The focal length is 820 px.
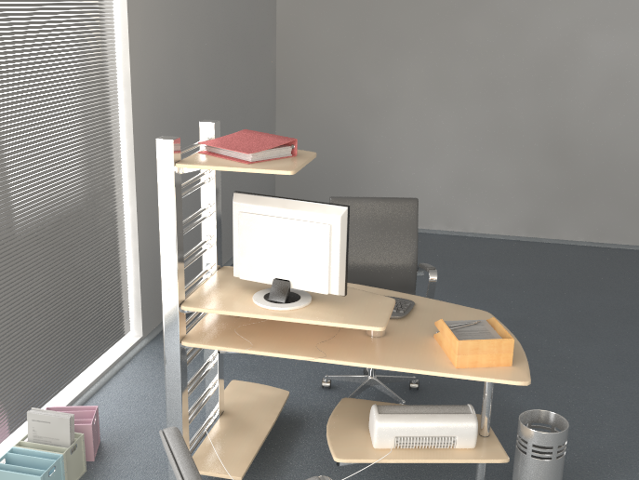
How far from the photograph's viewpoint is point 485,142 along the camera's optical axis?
7398mm

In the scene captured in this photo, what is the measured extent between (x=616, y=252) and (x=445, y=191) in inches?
61.7

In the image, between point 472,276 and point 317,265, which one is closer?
point 317,265

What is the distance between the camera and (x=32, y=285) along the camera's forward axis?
3.95 m

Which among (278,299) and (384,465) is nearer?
(278,299)

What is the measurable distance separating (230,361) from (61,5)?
86.6 inches

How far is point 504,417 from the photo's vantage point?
434 cm

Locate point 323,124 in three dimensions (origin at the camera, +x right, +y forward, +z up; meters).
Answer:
(0.03, 7.68, 1.07)

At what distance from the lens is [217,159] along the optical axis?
10.6 feet

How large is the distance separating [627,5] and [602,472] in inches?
174

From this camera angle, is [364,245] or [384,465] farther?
[364,245]

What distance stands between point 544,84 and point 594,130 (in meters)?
0.59

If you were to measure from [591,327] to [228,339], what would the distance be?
3.08m

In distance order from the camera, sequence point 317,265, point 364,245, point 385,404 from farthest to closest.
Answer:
point 364,245, point 385,404, point 317,265

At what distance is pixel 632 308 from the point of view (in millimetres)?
5930

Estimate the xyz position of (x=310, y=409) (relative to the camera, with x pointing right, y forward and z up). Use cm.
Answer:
(-5, 436, -90)

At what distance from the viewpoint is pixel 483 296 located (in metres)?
6.10

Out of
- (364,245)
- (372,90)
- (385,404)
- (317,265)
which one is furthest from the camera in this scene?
(372,90)

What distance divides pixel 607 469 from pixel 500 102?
13.4 feet

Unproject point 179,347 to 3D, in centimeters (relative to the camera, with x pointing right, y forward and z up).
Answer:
(-58, 338, -44)

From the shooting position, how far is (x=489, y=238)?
7577 mm

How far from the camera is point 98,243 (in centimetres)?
458

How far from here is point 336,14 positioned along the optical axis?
7.38 m
